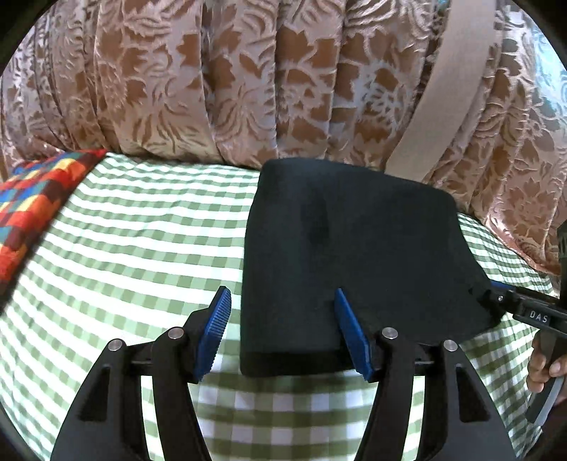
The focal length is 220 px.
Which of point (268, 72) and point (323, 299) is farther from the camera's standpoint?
point (268, 72)

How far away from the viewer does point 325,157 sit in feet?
1.129

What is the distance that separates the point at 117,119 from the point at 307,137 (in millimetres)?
345

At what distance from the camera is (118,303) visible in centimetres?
16.6

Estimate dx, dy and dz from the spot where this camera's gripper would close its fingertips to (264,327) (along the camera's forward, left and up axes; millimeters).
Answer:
(-5, 12, -21)

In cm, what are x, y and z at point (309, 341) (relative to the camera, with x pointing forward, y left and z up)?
(11.8, -1.5, -6.2)

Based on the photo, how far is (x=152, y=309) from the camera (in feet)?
0.559

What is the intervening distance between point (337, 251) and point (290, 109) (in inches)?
8.63

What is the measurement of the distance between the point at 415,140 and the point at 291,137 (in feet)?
0.678

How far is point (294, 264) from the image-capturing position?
159 mm

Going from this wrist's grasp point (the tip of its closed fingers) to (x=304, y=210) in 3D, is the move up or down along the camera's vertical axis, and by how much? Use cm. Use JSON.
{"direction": "up", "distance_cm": 5.8}

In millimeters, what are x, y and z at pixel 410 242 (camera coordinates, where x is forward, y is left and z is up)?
(192, -126, -6)

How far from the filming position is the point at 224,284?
20.1cm

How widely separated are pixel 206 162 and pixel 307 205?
0.854ft

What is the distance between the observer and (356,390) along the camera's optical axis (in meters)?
0.141

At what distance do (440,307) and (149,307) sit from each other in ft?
0.883

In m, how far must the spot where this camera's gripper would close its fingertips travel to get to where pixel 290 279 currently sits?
0.020

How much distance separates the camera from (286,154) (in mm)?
340

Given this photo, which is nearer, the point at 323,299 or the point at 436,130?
the point at 323,299

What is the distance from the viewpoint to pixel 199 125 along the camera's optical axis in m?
0.298

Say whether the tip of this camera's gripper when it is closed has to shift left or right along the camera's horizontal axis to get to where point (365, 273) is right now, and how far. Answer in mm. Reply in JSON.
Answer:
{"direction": "right", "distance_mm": 64}

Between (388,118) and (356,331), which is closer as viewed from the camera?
(356,331)

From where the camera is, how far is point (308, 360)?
0.115 m

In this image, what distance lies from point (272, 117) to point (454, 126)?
0.300 metres

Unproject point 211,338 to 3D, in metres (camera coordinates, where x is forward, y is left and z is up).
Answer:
(0.082, 0.031, -0.043)

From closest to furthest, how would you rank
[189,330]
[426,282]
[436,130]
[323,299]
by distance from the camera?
1. [189,330]
2. [323,299]
3. [426,282]
4. [436,130]

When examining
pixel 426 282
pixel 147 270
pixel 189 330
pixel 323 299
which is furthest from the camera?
pixel 147 270
